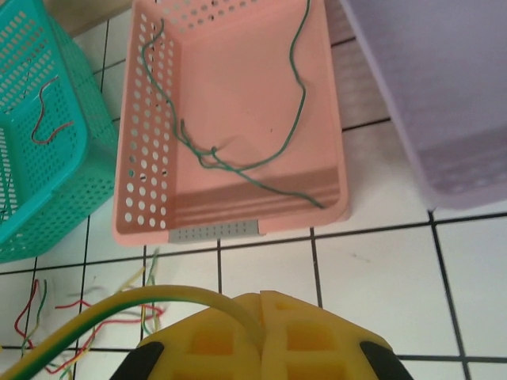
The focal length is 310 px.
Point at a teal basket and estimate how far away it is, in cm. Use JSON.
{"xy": [55, 182], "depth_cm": 29.6}
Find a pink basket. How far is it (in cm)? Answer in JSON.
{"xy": [217, 59], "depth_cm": 38.8}
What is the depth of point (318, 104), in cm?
31.6
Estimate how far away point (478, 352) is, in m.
0.222
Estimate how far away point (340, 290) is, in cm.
26.9
